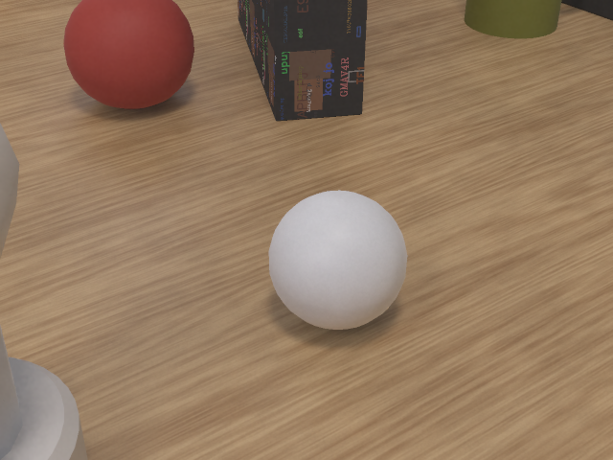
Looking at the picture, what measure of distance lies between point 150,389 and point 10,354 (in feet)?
0.206

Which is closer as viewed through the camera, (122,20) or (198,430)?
(198,430)

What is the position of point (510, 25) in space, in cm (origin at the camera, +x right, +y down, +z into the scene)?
(15.3, -15.3, 63.7)

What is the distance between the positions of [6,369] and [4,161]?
0.061 m

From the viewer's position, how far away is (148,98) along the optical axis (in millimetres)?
510

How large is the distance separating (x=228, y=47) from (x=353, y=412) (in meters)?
0.375

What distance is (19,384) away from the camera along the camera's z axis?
0.277 meters

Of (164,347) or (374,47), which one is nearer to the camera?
(164,347)

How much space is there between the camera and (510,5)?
2.066ft

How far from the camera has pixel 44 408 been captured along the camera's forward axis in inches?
10.57

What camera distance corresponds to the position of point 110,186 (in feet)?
1.489

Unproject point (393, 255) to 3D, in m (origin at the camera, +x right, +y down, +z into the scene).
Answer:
(0.034, 0.010, 0.330)

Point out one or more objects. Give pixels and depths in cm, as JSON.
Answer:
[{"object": "ball", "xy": [337, 260], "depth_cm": 32.1}]

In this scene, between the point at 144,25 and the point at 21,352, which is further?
the point at 144,25

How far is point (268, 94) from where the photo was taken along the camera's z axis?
0.539 metres

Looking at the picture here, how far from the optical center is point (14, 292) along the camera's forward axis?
37.6 centimetres

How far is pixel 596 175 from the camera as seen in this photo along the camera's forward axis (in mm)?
467

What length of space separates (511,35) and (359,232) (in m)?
0.375
